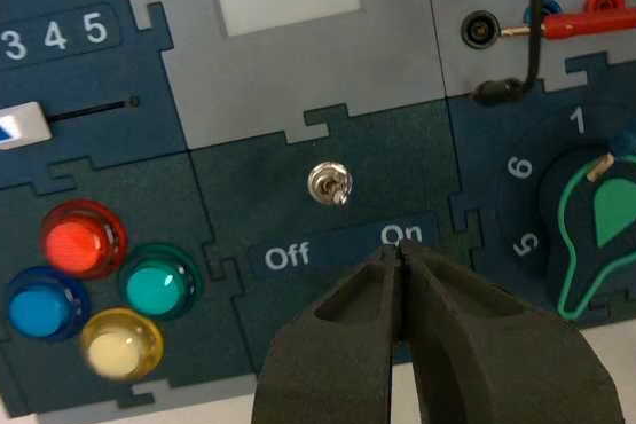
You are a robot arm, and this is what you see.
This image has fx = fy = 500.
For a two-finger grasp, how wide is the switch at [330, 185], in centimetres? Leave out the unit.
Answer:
1.7
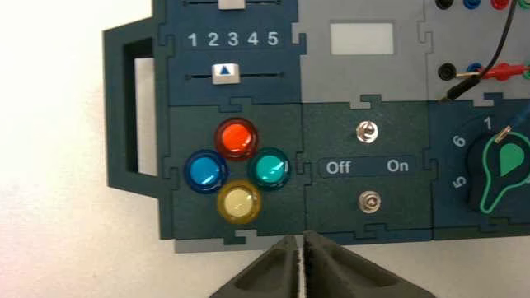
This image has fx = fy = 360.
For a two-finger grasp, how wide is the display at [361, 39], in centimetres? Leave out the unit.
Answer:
2.5
